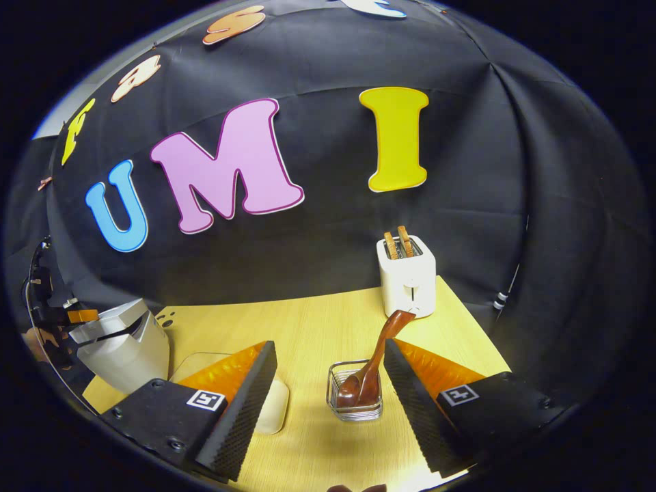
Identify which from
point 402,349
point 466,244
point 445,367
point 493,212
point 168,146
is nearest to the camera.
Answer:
point 445,367

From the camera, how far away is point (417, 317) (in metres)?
0.463

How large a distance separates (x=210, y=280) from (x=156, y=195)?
35.7cm

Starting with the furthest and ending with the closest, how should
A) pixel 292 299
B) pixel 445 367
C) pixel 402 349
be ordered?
pixel 292 299 > pixel 402 349 > pixel 445 367

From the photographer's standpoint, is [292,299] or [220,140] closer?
[220,140]

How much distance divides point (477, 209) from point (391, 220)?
25.8 cm

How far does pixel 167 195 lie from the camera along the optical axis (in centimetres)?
45.2

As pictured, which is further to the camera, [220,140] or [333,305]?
[333,305]

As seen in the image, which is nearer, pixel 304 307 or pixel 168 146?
pixel 168 146

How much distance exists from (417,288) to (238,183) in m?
0.487

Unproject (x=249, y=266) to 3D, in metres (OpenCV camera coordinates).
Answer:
(-0.233, 0.067, 0.614)

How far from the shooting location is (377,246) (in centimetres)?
59.0

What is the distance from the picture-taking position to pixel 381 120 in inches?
15.95

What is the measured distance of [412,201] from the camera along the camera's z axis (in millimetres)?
542

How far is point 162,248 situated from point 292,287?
17.51 inches

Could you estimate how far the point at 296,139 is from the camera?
0.426m

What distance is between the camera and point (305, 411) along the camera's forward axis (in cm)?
28.2

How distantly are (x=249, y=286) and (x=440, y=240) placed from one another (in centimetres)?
61.1

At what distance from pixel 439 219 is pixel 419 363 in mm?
551

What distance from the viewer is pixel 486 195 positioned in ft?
1.544

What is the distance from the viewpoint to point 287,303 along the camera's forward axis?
679mm

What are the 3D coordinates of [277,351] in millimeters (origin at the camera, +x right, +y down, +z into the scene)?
(-123, 292, 466)

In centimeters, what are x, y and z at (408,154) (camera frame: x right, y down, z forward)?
(19.4, -25.0, 46.0)
